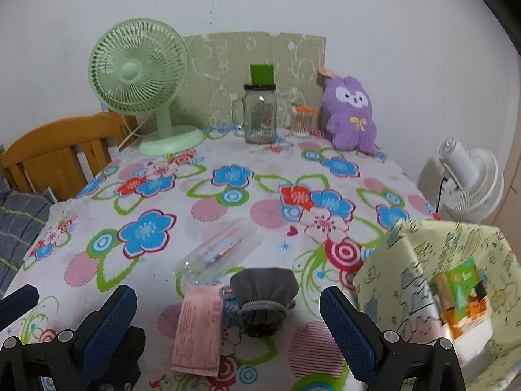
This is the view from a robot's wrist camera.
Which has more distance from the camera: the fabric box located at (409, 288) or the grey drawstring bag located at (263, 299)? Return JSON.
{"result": "grey drawstring bag"}
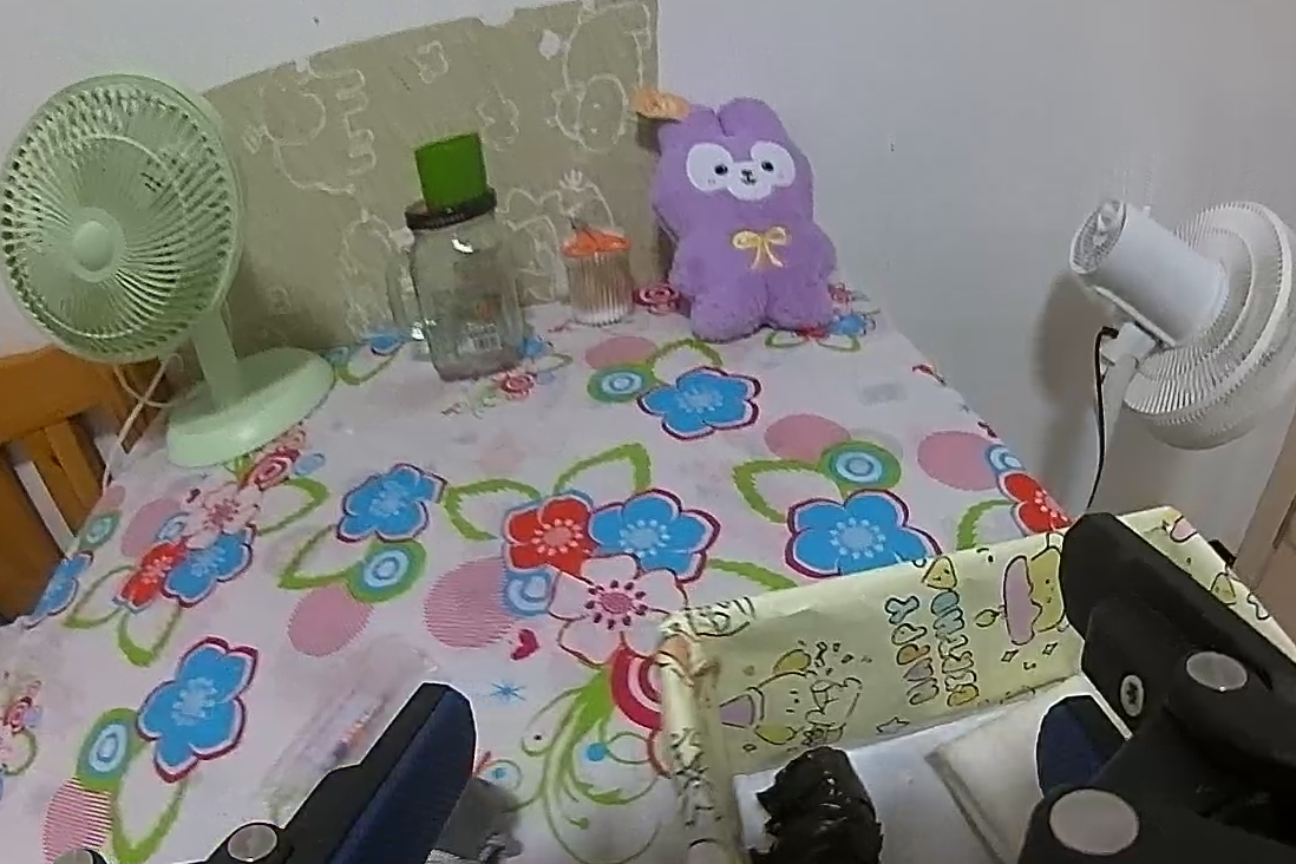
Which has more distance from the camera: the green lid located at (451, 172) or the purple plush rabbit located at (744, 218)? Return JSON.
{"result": "purple plush rabbit"}
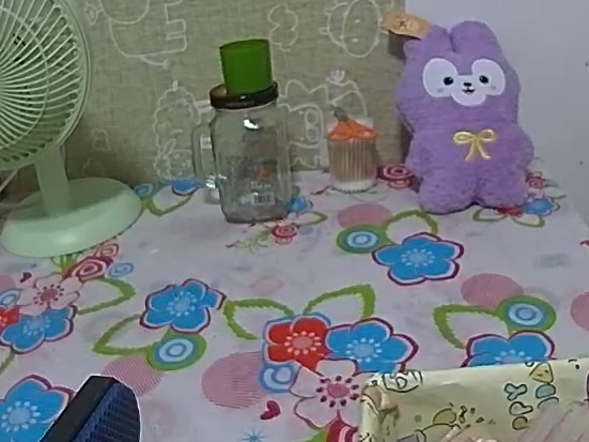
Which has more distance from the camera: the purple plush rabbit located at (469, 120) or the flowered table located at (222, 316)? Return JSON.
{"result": "purple plush rabbit"}
